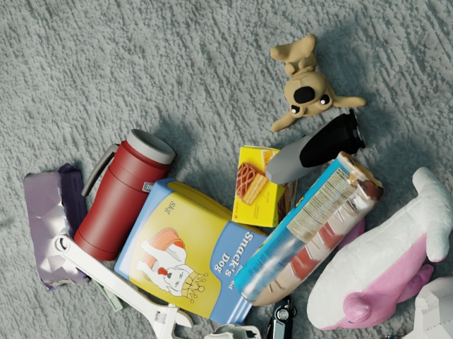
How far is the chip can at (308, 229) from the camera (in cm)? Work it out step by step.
Opposite edges: (366, 169), (250, 303)
Real size across the line of sight: about 23.5 cm
Size in pixels = sqrt((366 - 250)^2 + (303 - 169)^2) = 177 px
Focal length: about 650 px
Distance = focal length * real size / size in pixels = 650 * 23.5 / 177 = 86.3 cm
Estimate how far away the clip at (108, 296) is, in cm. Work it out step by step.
Opposite edges: (95, 280), (117, 312)
Real size across the line of sight: about 6.3 cm
Size in pixels = sqrt((117 - 95)^2 + (312 - 280)^2) = 39 px
Distance = focal length * real size / size in pixels = 650 * 6.3 / 39 = 105.0 cm
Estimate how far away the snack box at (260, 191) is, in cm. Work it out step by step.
Opposite edges: (264, 146), (264, 227)
Real size across the line of sight: about 11.3 cm
Size in pixels = 227 - 146 = 81 px
Distance = focal length * real size / size in pixels = 650 * 11.3 / 81 = 90.7 cm
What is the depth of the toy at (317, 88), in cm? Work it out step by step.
Opposite edges: (270, 129), (366, 101)
Real size across the line of sight: about 13.4 cm
Size in pixels = sqrt((366 - 270)^2 + (129 - 101)^2) = 100 px
Distance = focal length * real size / size in pixels = 650 * 13.4 / 100 = 87.1 cm
